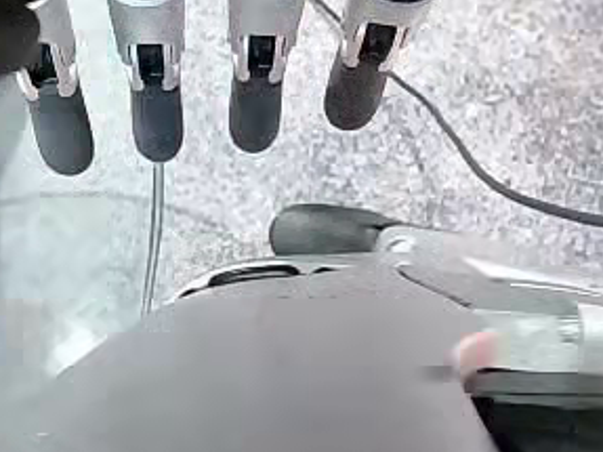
1. How far does the camera sit from the point at (295, 350)? Report lengths in inches.
around 5.7 inches
2. How far does the camera sit from the point at (215, 438)? Report lengths in inches.
around 4.4 inches
3. How far does the camera sit from the point at (232, 392)? Report lengths in inches.
around 4.9 inches
4. How far does the camera sit from the point at (509, 7)? Report lengths in inches.
around 27.3 inches
5. How far does the camera sit from the point at (562, 59)? Report lengths in inches.
around 27.1 inches
